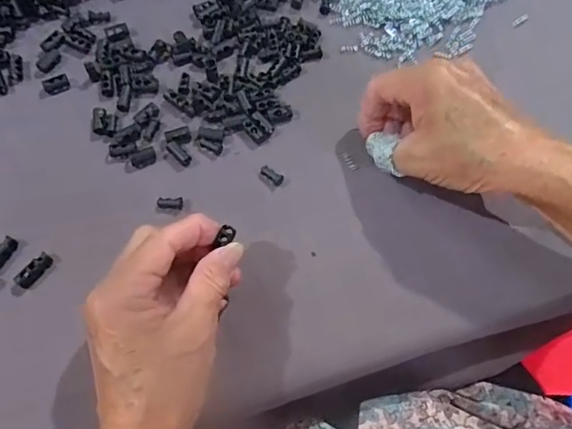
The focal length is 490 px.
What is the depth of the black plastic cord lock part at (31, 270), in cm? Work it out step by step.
Endpoints: (18, 285), (49, 255)
Actual size ~ 2.7 cm
Apparent size = sqrt((49 - 18)**2 + (285 - 255)**2) = 43 px
Depth = focal length * actual size / apparent size = 490 * 2.7 / 43 = 30.8 cm
